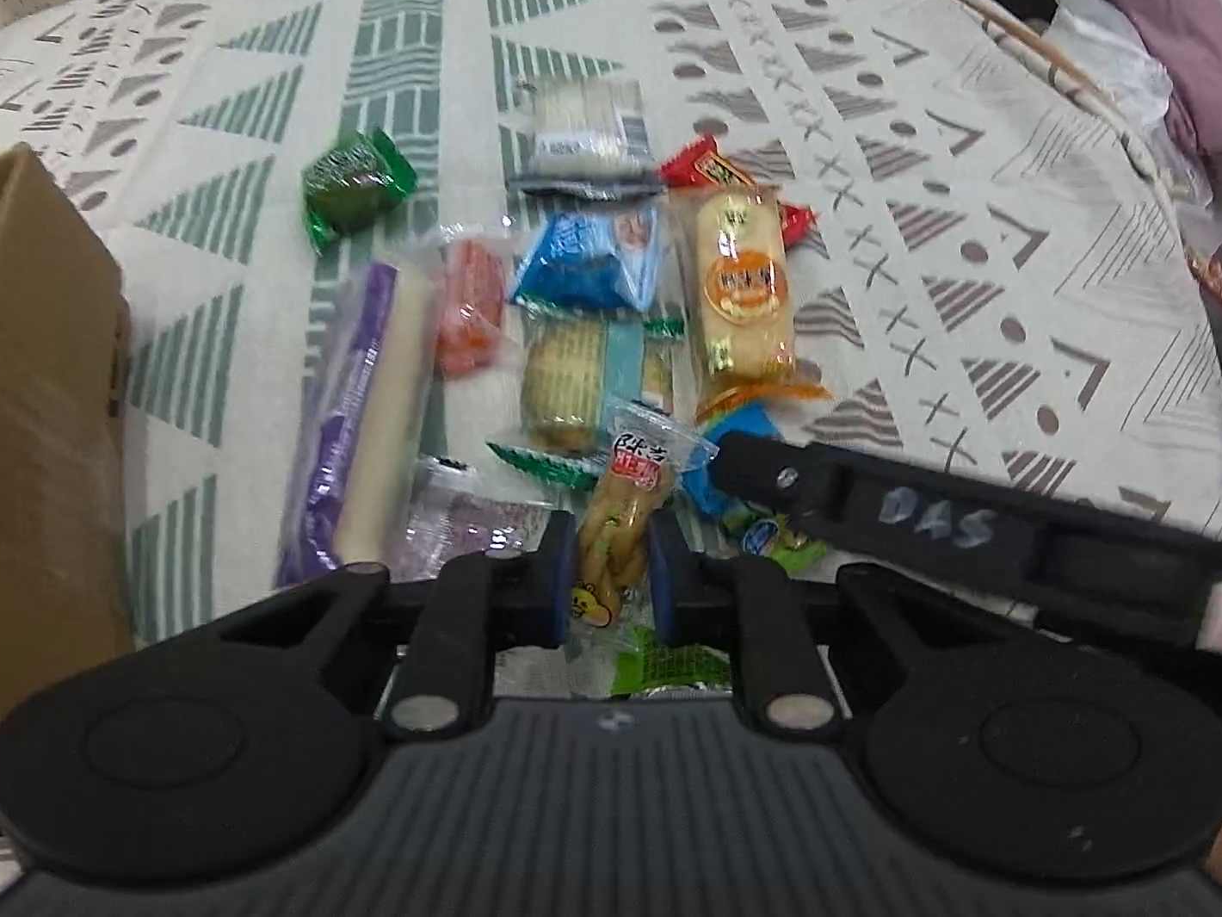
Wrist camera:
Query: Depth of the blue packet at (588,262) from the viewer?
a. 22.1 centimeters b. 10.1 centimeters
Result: a
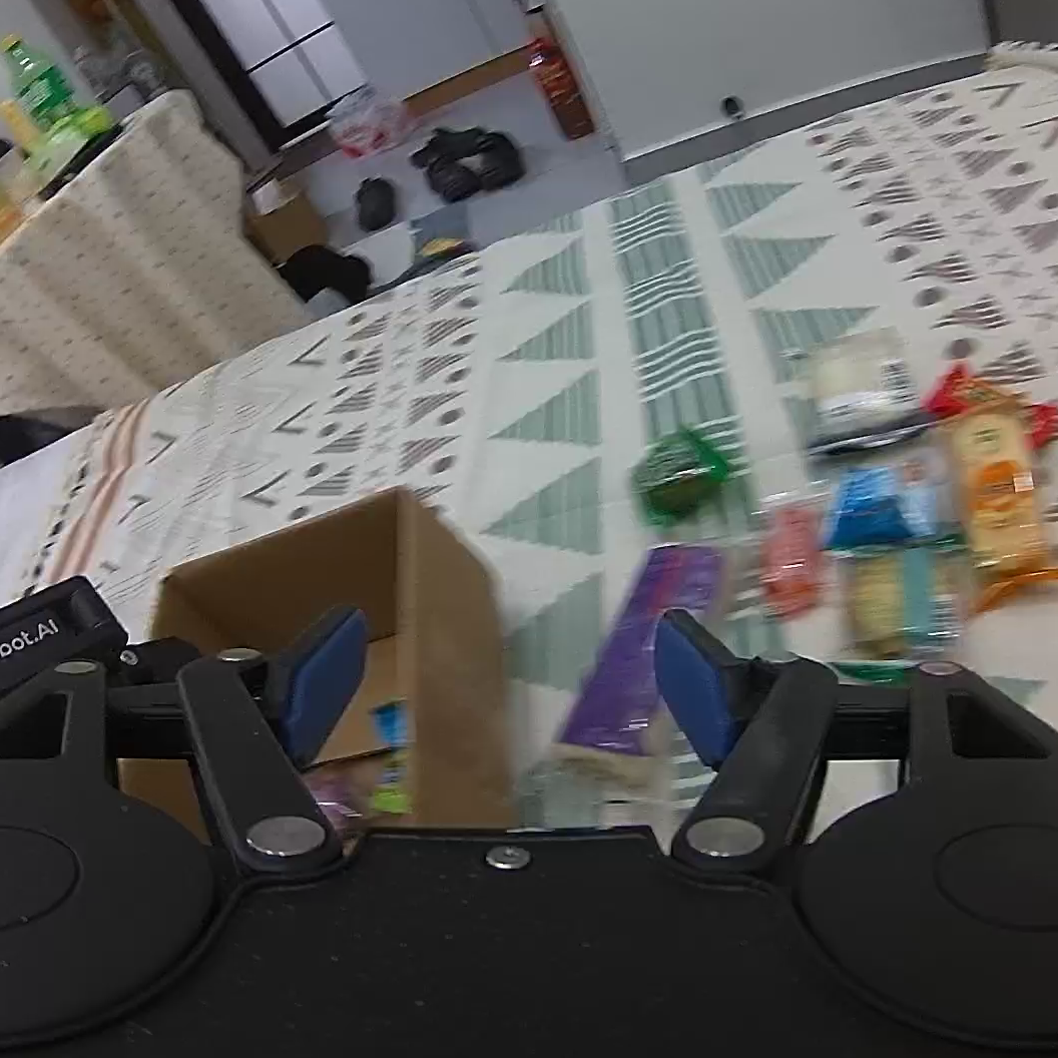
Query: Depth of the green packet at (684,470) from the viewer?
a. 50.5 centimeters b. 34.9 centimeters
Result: b
